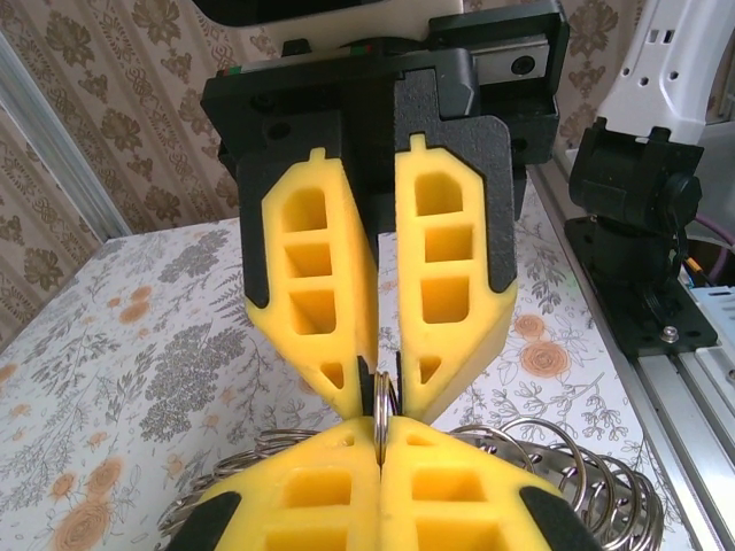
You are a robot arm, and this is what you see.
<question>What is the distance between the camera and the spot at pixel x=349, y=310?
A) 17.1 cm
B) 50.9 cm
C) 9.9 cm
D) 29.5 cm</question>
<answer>C</answer>
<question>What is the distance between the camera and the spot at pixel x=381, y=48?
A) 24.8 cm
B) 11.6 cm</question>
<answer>B</answer>
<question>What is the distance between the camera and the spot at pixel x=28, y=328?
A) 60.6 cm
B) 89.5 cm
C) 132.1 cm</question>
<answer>A</answer>
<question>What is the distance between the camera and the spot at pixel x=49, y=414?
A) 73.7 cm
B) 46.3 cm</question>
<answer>B</answer>
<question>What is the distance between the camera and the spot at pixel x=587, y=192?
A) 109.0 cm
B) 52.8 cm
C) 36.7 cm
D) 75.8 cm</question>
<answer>C</answer>
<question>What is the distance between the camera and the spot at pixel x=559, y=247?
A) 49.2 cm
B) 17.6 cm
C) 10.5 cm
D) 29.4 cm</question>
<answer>A</answer>
